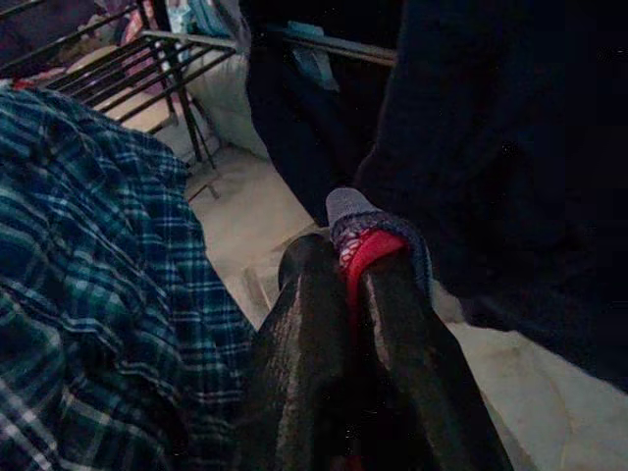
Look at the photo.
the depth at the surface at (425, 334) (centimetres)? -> 6.2cm.
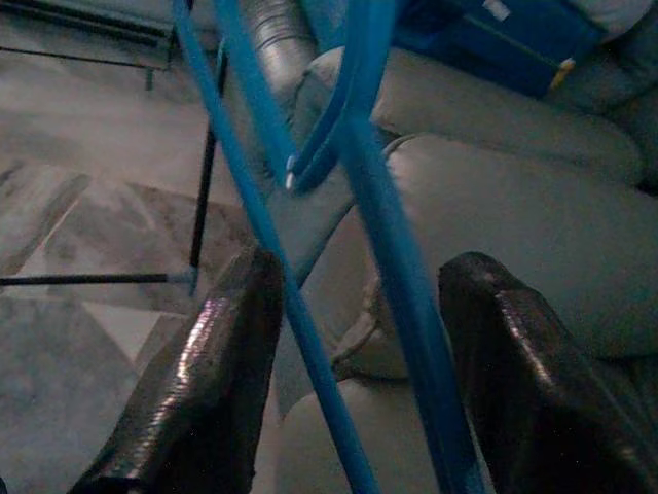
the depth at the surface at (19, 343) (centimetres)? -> 66.3cm.
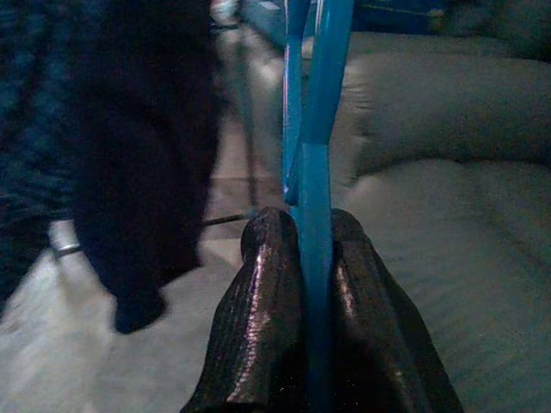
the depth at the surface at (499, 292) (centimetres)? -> 42.8cm.
